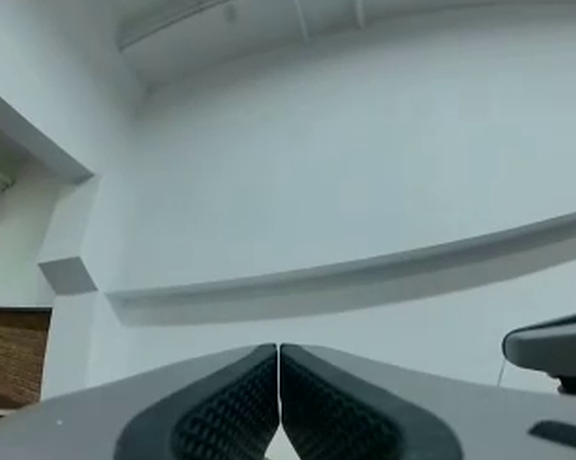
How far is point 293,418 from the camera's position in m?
0.103

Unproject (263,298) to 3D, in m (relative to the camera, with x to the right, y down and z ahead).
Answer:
(-0.106, 0.307, 1.229)

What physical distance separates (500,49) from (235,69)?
1.730 meters

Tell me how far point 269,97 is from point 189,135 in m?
0.542

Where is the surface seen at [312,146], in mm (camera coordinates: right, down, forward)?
(118, -402, 1306)

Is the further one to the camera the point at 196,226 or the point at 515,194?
the point at 196,226

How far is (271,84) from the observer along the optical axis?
5.264 feet

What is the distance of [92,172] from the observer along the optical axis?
56.54 inches

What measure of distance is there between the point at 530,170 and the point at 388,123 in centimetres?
66.0

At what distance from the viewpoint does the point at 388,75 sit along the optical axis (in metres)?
1.376

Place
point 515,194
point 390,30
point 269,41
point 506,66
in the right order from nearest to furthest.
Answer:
point 515,194
point 506,66
point 390,30
point 269,41

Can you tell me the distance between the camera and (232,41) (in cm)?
177.4

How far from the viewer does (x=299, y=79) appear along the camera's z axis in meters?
1.559

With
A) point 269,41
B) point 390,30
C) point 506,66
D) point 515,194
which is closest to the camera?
point 515,194

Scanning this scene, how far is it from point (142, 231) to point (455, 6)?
8.247 ft

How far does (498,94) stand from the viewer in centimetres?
113.3

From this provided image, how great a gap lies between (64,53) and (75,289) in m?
1.404

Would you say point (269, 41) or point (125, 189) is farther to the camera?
point (269, 41)

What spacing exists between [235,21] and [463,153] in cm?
168.0

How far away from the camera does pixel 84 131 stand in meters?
1.391

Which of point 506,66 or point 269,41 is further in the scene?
point 269,41

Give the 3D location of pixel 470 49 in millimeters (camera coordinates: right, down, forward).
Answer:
(1091, -1043, 1303)

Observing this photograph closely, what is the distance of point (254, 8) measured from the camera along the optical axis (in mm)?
1555
